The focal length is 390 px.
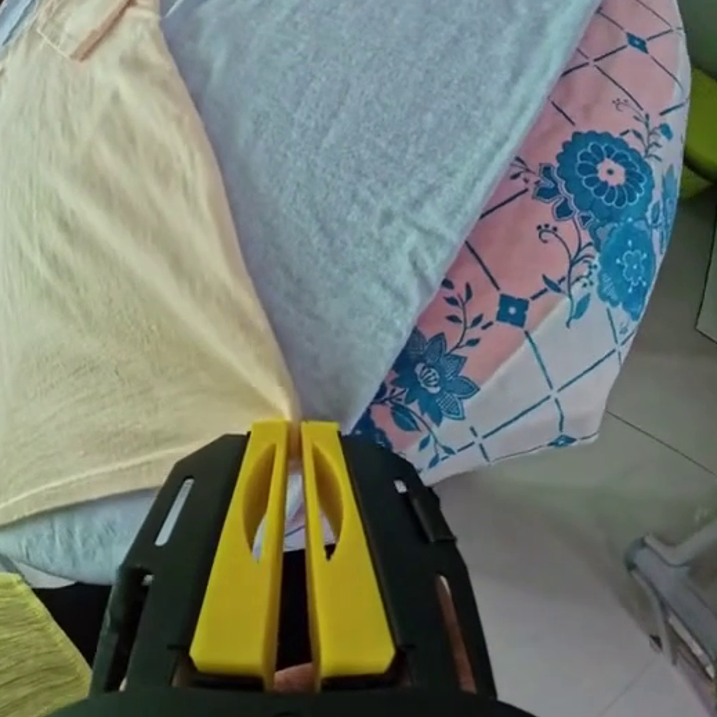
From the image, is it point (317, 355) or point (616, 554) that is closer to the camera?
point (317, 355)

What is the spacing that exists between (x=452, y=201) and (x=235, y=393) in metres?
0.148

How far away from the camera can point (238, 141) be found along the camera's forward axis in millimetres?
215

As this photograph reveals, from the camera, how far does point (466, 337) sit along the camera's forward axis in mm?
180

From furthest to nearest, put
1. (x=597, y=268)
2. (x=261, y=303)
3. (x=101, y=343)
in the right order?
1. (x=101, y=343)
2. (x=261, y=303)
3. (x=597, y=268)

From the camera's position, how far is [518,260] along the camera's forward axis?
0.574ft

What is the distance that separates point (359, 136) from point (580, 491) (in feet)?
3.468

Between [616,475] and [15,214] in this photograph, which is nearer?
[15,214]

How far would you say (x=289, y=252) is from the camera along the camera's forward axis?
202mm

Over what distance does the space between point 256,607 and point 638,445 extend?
115.0cm

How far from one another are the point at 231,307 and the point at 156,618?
17.2 centimetres

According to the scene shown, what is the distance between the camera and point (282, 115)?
208mm

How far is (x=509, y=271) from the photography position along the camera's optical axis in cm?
17.6

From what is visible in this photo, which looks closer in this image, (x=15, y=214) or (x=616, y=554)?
(x=15, y=214)

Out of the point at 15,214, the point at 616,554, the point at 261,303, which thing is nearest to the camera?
the point at 261,303

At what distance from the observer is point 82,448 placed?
0.245 meters

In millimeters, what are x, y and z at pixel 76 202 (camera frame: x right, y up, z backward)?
(-222, 141, -255)

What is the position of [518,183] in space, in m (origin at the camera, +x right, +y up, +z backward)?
(0.079, 0.087, -0.175)

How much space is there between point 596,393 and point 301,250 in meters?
0.167

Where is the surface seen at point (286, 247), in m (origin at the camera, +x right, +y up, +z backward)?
(-0.037, 0.060, -0.202)

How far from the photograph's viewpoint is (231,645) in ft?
0.163

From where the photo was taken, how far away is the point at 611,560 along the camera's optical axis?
0.871 meters

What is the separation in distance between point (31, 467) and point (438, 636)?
1.288ft
